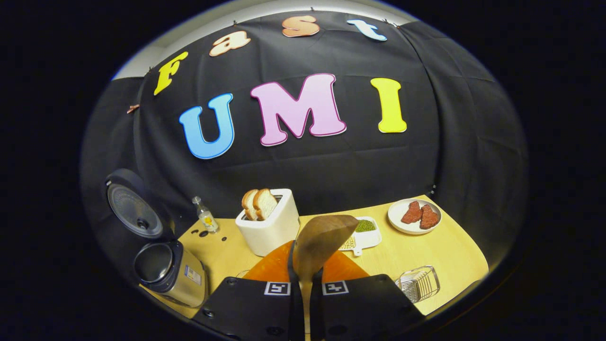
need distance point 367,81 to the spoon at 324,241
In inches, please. 27.9 inches
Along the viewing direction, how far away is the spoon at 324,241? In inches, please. 2.8 inches
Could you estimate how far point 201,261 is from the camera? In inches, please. 14.1 inches
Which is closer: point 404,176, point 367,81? Point 367,81
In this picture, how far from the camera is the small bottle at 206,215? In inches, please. 19.9 inches
